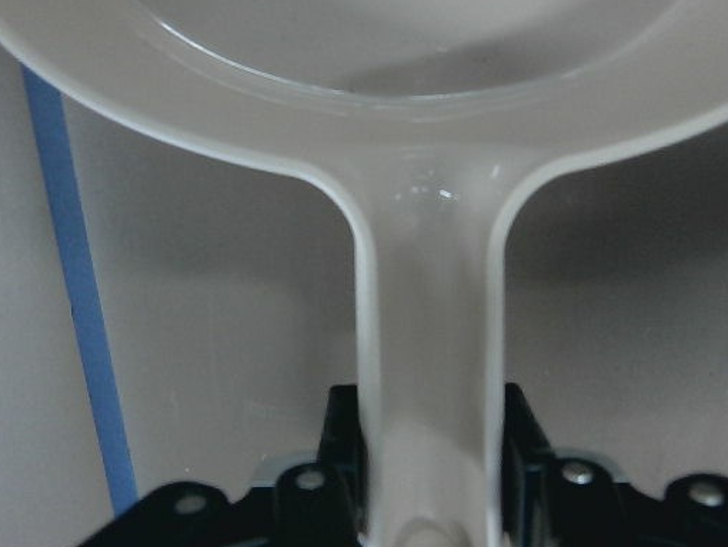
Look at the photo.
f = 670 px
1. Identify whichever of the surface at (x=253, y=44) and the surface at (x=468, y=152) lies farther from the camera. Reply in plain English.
From the camera's viewpoint, the farther of the surface at (x=253, y=44) and the surface at (x=468, y=152) is the surface at (x=253, y=44).
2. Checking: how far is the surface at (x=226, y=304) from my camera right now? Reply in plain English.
The distance from the camera to the surface at (x=226, y=304) comes out to 0.212 m.
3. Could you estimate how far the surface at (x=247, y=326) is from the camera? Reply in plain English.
The surface at (x=247, y=326) is at a depth of 0.214 m.
